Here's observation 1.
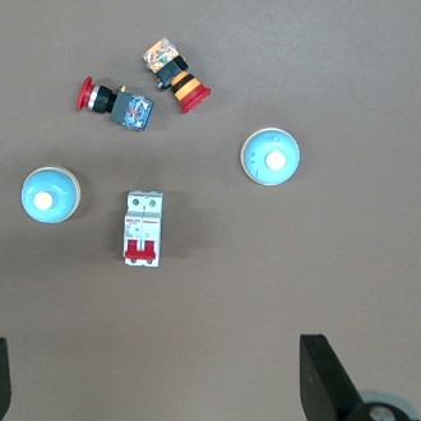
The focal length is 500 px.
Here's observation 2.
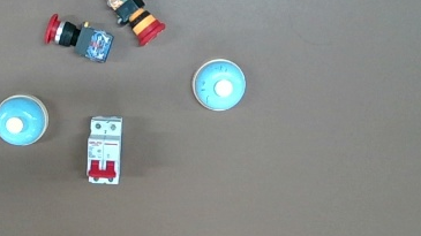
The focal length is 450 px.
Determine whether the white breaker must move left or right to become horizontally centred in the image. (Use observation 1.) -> right
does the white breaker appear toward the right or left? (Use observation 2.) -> left
